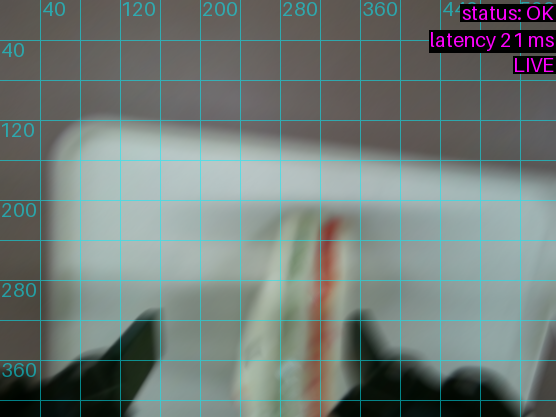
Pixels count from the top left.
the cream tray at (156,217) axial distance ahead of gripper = 91 millimetres
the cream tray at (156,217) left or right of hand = left
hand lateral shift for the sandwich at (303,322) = right: 25 millimetres
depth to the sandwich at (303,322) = 189 millimetres
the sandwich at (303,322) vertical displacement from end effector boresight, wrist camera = down: 14 millimetres
